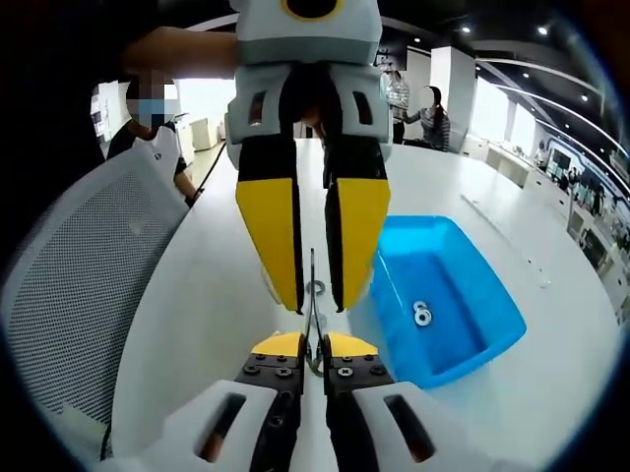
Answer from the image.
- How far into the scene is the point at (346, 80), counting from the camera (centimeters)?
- I'd estimate 8.5 centimeters.
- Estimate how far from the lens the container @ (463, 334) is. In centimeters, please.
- 15.0 centimeters.
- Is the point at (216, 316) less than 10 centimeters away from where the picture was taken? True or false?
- False.
